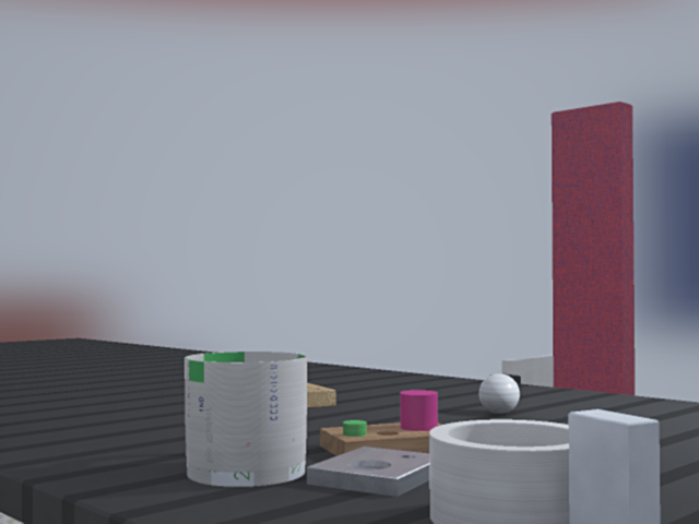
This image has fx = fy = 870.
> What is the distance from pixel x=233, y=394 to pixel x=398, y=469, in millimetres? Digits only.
119
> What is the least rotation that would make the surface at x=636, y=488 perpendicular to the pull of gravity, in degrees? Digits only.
90
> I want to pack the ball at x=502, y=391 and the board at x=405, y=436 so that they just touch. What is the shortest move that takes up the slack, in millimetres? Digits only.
129
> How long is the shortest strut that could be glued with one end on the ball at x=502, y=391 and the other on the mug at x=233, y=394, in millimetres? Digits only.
251
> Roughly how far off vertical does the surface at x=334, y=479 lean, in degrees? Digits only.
0
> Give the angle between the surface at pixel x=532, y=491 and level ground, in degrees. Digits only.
90
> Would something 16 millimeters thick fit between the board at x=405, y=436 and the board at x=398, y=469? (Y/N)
N.
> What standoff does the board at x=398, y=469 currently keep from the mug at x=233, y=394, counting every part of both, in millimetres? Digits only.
14
